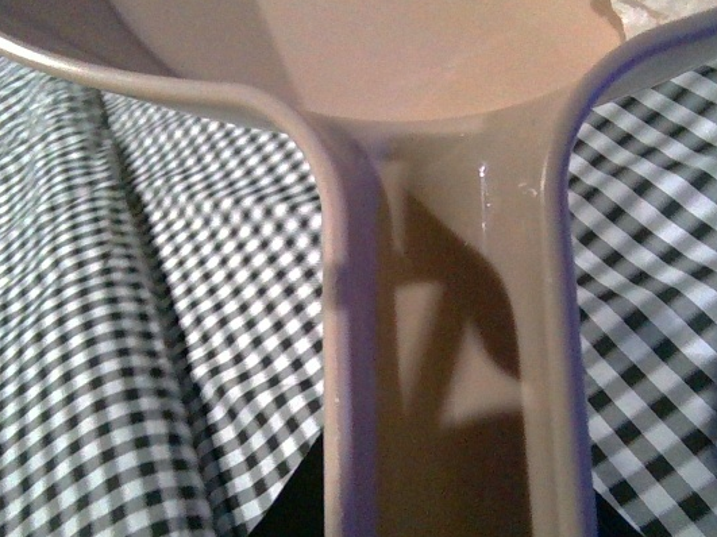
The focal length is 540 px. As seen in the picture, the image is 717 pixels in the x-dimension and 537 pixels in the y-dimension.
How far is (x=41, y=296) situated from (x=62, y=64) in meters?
0.473

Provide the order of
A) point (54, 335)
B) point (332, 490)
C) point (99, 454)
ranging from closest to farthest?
1. point (332, 490)
2. point (99, 454)
3. point (54, 335)

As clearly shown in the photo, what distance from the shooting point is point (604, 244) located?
0.318 m

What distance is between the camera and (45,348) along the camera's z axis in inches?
17.45

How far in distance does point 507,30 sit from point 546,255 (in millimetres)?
108

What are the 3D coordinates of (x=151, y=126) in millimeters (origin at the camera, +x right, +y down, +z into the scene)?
(-254, -175, 677)

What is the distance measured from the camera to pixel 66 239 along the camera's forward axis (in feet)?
1.748

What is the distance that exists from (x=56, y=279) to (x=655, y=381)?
48.7 cm

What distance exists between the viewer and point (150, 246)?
1.780 feet

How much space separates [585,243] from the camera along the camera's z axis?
0.325 meters

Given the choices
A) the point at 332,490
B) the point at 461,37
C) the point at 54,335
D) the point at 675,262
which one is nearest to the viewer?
the point at 332,490

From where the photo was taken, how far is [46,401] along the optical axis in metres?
0.409

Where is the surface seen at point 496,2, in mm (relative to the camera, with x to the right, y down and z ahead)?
(40, -78, 158)

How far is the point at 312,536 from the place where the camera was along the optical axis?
67mm

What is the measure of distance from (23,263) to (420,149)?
569 millimetres

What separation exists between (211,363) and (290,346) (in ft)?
0.249

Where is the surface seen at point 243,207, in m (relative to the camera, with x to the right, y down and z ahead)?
(-0.107, -0.057, 0.511)

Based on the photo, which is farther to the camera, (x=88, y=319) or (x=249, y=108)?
(x=88, y=319)

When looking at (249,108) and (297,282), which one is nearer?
(249,108)

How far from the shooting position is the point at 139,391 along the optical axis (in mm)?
399

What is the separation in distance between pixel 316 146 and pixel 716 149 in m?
0.324

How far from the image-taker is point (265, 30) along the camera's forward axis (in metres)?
0.167

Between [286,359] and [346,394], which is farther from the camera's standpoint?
[286,359]
